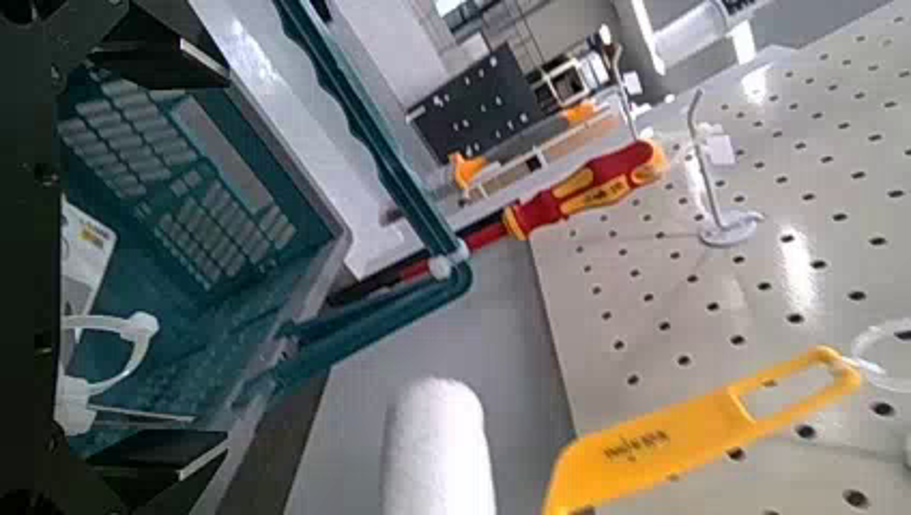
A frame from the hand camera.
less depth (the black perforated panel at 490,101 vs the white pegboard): the white pegboard
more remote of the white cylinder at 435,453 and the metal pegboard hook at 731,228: the metal pegboard hook
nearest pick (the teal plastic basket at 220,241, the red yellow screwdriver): the red yellow screwdriver
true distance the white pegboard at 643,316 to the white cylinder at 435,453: 0.182 metres
